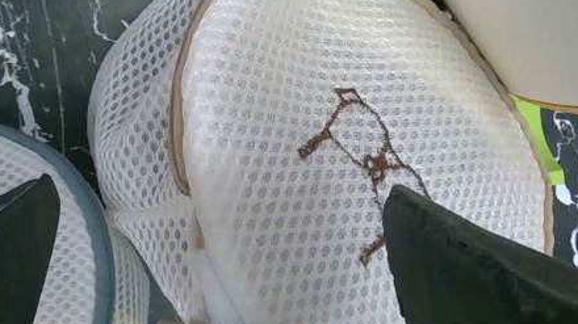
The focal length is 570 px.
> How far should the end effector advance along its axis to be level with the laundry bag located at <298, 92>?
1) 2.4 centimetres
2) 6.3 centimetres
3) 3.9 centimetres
3
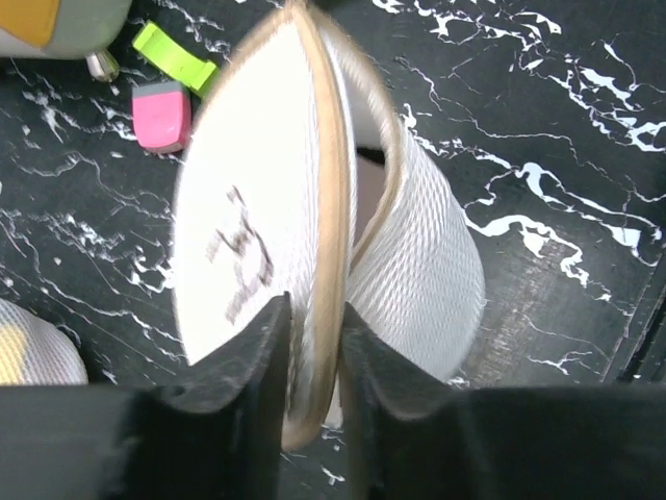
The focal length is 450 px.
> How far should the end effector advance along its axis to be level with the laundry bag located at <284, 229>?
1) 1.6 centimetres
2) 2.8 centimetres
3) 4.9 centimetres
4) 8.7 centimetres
1
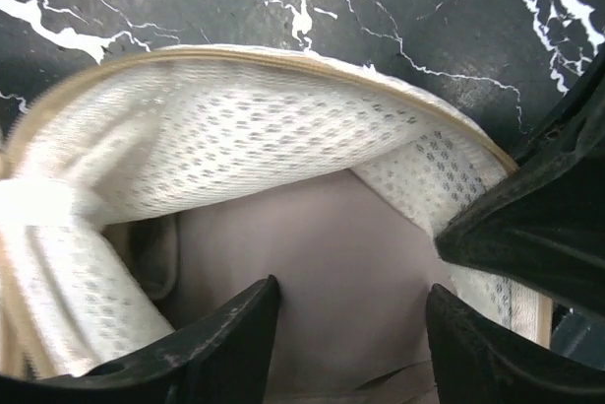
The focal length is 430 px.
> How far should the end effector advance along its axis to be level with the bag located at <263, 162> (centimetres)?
1.5 centimetres
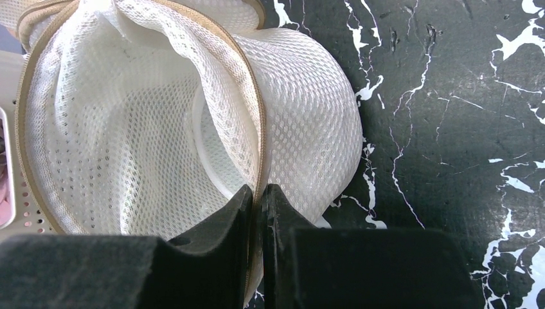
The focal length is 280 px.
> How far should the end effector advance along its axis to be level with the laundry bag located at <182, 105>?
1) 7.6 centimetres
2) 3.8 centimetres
1
